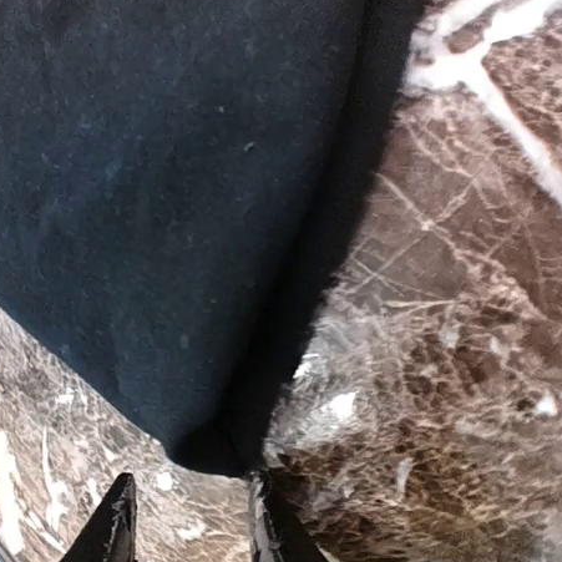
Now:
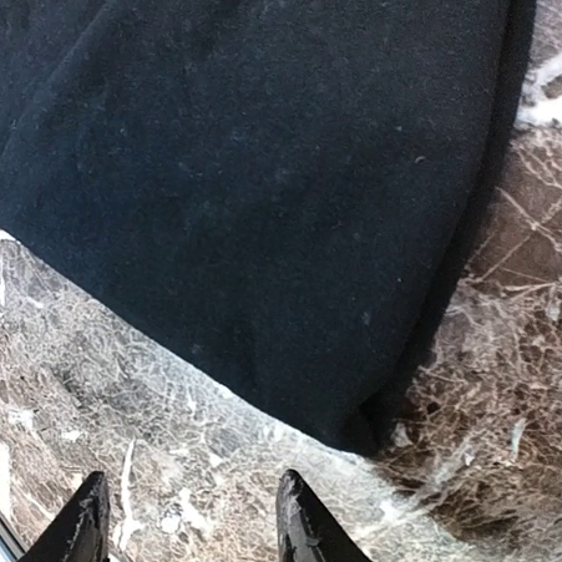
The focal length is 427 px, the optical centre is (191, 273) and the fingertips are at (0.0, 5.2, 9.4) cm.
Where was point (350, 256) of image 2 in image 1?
[181, 262]
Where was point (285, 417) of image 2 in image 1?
[141, 426]
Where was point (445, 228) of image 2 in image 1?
[275, 235]
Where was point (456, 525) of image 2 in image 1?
[340, 555]
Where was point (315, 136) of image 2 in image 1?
[141, 123]
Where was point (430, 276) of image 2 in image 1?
[258, 294]
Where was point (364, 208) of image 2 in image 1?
[195, 206]
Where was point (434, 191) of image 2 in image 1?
[265, 186]
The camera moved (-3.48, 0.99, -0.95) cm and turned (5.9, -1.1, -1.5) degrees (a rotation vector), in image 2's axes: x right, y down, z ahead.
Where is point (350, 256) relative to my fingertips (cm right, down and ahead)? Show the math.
Match in image 1: (181, 262)
Lens distortion: small
With the camera's turn undone = (181, 262) rotated by (-5.9, 1.1, 1.5) degrees = (189, 306)
Parallax in x = 189 − 350 = -161 px
Pixels from centre = 189 − 191 = -2 px
Depth = (focal length × move right − pixels from centre × move ahead) / parallax = (427 × (-3.48) − (-2) × (-0.95)) / (-161) = (-1485.96 − 1.9) / (-161) = -1487.86 / (-161) = 9.2 cm
Right of the camera ≈ 3.6 cm
Down from the camera ≈ -0.4 cm
Offset = (right, down, depth) − fingertips = (3.6, -0.4, 9.2) − (0.0, 5.2, 9.4) = (3.6, -5.6, -0.2) cm
Is that point where the fingertips would close? no
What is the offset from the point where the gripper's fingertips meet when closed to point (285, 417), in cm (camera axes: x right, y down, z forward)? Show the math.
Match in image 1: (141, 426)
Lens distortion: small
With the camera's turn undone = (141, 426) rotated by (-5.9, 1.1, 1.5) degrees = (143, 476)
Parallax in x = 143 − 285 = -142 px
Pixels from centre = 143 − 191 = -48 px
Depth = (focal length × move right − pixels from centre × move ahead) / parallax = (427 × (-3.48) − (-48) × (-0.95)) / (-142) = (-1485.96 − 45.6) / (-142) = -1531.56 / (-142) = 10.8 cm
Right of the camera ≈ 2.5 cm
Down from the camera ≈ 3.8 cm
Offset = (right, down, depth) − fingertips = (2.5, 3.8, 10.8) − (0.0, 5.2, 9.4) = (2.5, -1.4, 1.4) cm
Is that point where the fingertips would close? no
